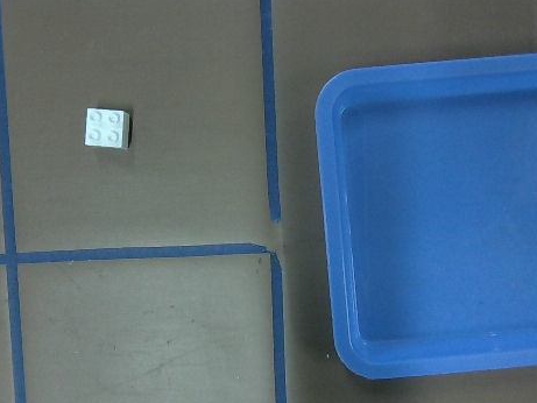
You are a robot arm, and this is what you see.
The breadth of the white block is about 3.5 cm.
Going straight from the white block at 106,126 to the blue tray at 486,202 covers 34.3 cm.
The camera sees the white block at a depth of 46.9 cm.
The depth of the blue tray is 48.8 cm.
